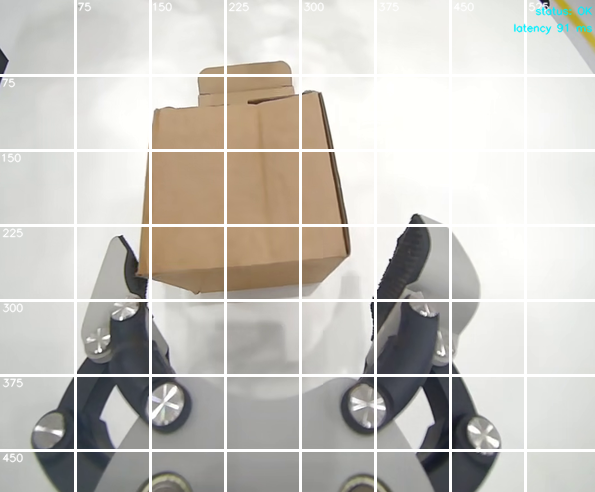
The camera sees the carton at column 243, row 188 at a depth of 3.8 in.
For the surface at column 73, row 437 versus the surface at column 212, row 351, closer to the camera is the surface at column 73, row 437.
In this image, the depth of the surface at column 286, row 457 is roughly 2.1 in.
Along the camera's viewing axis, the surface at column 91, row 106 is 8.2 in out.
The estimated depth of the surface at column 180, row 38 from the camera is 9.2 in.
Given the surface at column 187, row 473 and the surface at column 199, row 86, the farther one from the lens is the surface at column 199, row 86.
